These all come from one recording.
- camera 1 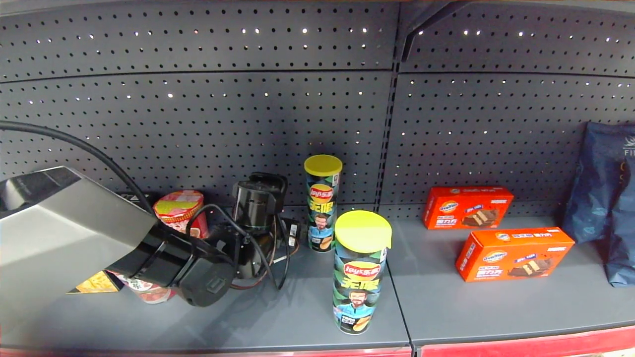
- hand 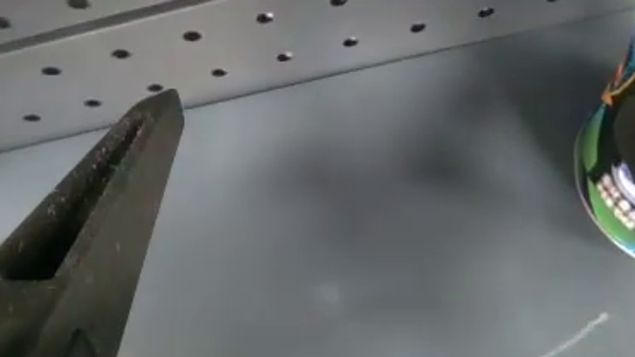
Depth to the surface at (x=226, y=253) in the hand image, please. approx. 18.7 centimetres
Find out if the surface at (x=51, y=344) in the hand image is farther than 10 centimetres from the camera nope
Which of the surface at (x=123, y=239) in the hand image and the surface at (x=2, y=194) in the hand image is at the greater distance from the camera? the surface at (x=2, y=194) in the hand image
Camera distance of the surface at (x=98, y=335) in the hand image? approx. 9.2 centimetres
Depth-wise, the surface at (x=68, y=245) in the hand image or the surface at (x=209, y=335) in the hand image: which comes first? the surface at (x=68, y=245) in the hand image
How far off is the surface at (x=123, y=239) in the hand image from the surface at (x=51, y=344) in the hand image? approx. 2.6 centimetres
